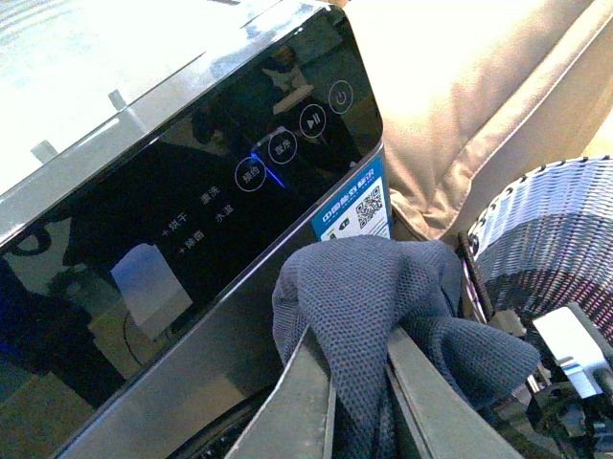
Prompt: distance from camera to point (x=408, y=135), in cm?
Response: 34.0 centimeters

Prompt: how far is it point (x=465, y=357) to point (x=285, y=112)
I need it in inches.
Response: 5.8 inches

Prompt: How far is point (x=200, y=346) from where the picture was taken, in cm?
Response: 22.3 centimeters

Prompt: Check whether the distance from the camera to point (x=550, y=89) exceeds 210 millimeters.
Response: Yes

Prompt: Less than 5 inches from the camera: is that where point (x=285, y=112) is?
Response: No

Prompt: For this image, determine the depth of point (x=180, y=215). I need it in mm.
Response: 179 millimeters

